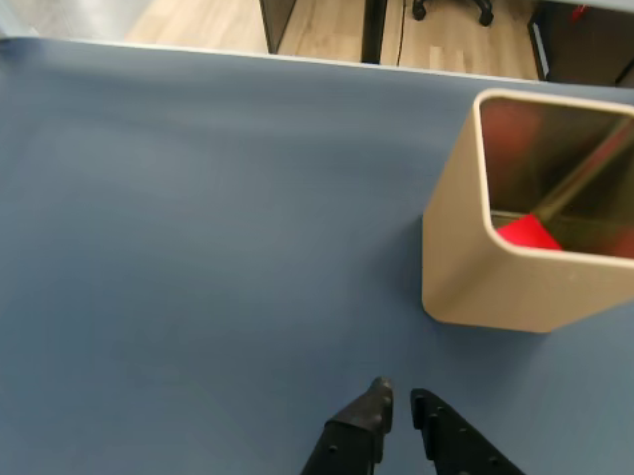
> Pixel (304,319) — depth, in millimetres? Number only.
175
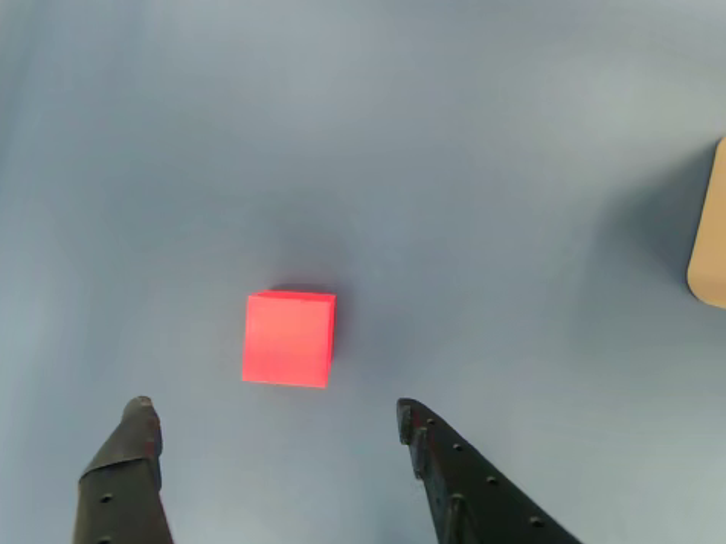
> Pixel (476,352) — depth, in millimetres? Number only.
177
